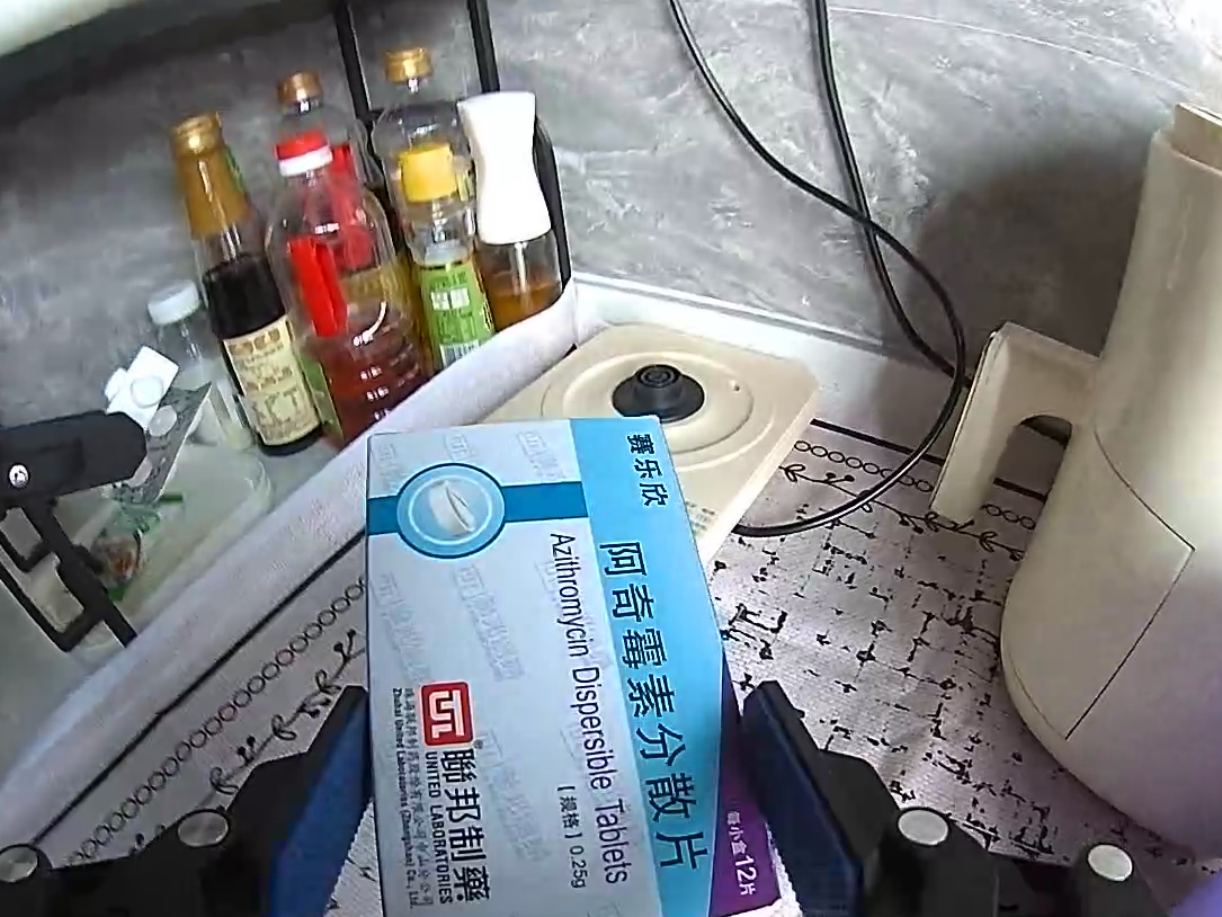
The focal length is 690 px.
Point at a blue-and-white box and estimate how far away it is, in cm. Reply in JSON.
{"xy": [561, 785], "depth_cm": 10.4}
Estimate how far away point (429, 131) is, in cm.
41.5
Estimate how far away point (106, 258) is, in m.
0.41
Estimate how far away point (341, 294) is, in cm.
39.9
